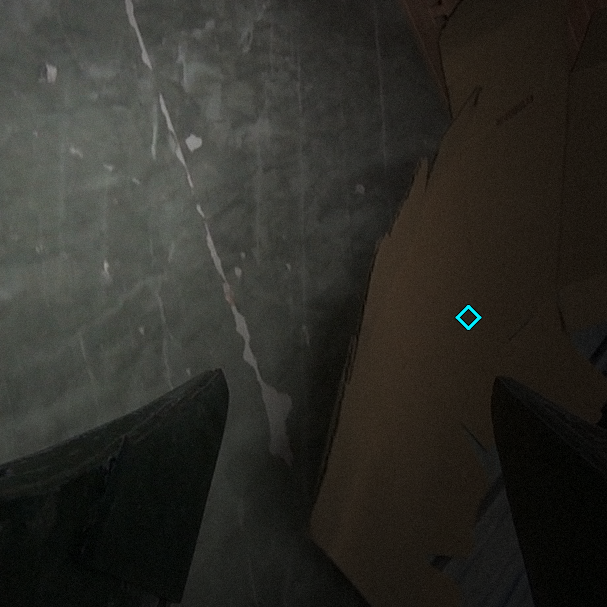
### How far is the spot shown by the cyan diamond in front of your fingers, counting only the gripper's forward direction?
Approximately 0.127 metres.

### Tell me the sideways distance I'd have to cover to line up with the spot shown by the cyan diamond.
Right by 0.063 metres.

